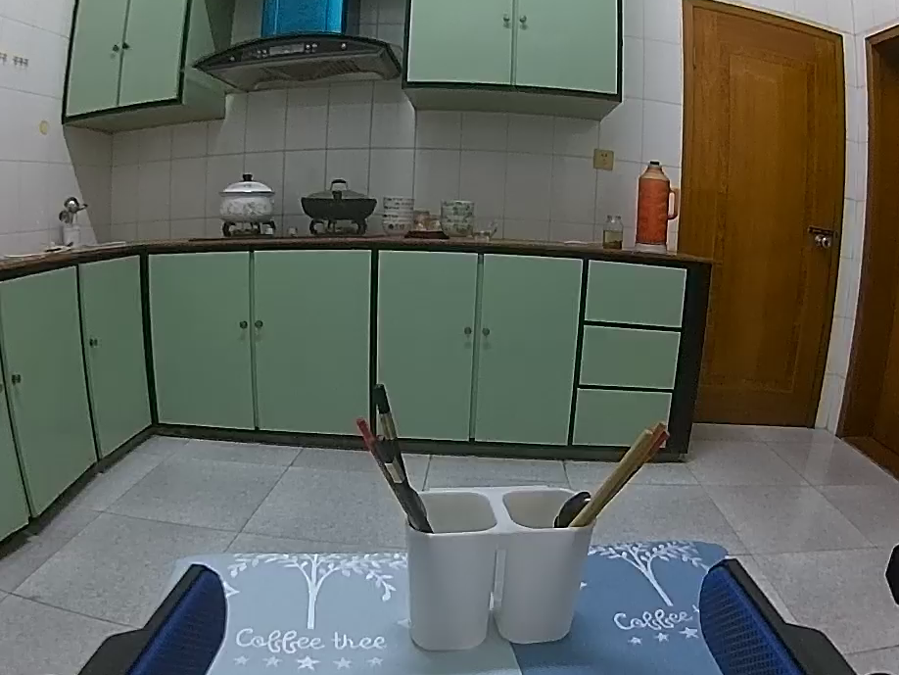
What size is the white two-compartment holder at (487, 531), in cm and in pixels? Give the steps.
True size ~ 14.1 cm
Edge pixels: (409, 570), (584, 565)
Apparent size = sqrt((584 - 409)**2 + (570 - 565)**2) = 175 px
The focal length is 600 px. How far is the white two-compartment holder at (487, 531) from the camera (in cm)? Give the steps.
Distance from the camera = focal length * true size / apparent size = 600 * 14.1 / 175 = 48.3 cm
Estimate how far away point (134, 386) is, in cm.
206.2
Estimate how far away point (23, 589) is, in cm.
116.4
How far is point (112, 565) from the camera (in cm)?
134.5
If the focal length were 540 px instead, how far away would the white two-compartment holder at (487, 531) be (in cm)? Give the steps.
Distance from the camera = focal length * true size / apparent size = 540 * 14.1 / 175 = 43.5 cm
